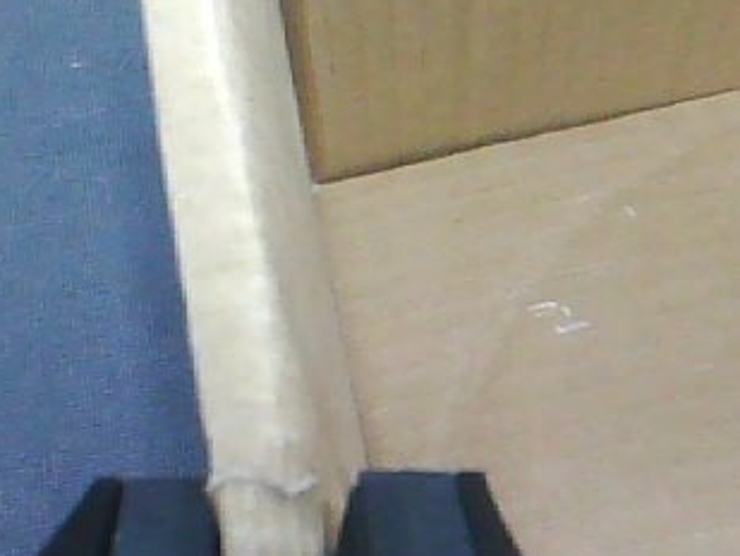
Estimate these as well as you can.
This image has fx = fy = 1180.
**Need depth of the spot at x=44, y=396 from the camera. Roughly is fine.**
The camera is 478 millimetres from the spot at x=44, y=396.

**What's the camera depth reading for the spot at x=654, y=399? Roughly is fine.**
Somewhere near 302 millimetres.

**Judging by depth only, is the spot at x=142, y=540 nearer to the viewer than the spot at x=595, y=353? Answer yes or no.**
yes

**How far would I have to move to get from the spot at x=44, y=396 to the spot at x=183, y=499 in a straight line? Roughly is fine.**
I'd say 396 millimetres.

